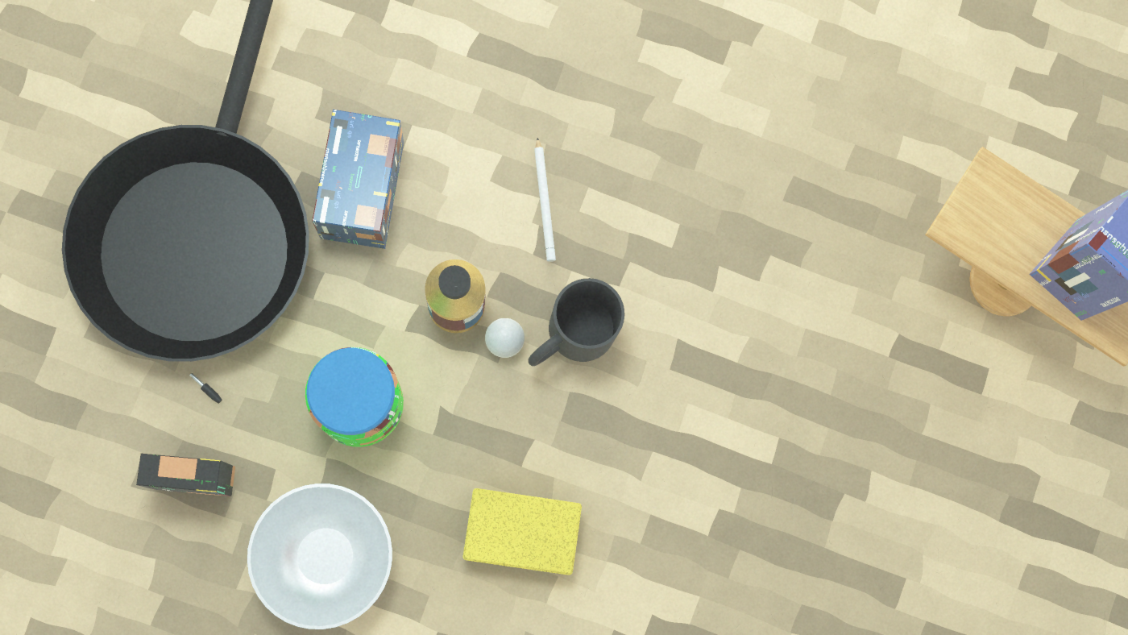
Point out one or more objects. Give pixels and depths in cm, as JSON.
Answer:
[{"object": "jar", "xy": [354, 396], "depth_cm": 128.4}, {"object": "plug", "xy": [207, 389], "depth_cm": 137.4}]

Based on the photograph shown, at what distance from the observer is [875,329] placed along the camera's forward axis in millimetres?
1435

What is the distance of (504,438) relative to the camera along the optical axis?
1392mm

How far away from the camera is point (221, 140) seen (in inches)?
54.85

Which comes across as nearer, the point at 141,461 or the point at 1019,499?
the point at 141,461

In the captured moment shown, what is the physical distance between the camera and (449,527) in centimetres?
137.3

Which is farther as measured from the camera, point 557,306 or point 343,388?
point 557,306

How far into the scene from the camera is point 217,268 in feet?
4.594

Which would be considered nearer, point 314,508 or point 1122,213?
point 1122,213

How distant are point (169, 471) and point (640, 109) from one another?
60.4cm

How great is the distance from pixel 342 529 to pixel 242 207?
344mm

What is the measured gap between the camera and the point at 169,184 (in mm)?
1412

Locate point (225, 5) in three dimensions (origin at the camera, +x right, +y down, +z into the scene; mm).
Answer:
(-356, -328, 1454)

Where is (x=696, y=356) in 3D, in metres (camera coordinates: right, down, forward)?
(0.136, 0.040, 1.419)

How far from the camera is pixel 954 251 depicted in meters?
1.322

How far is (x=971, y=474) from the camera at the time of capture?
4.642 ft

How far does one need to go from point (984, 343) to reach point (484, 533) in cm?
55.5

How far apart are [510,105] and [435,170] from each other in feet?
0.348
